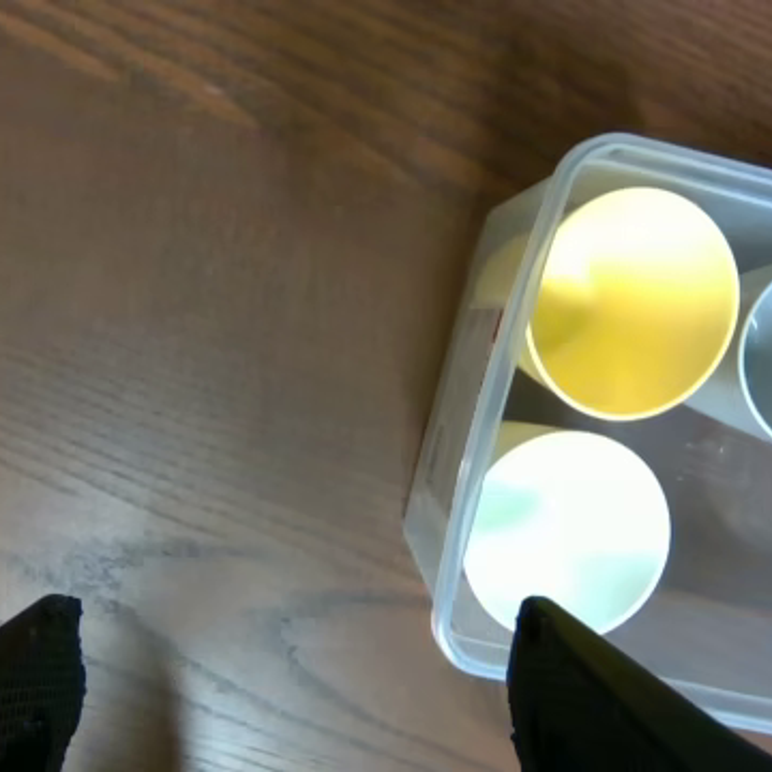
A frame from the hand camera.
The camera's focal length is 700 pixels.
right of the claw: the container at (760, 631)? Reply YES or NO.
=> YES
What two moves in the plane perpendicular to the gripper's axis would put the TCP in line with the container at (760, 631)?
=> right 24.3 cm; down 19.6 cm
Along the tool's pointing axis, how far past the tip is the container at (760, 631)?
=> 19.3 cm
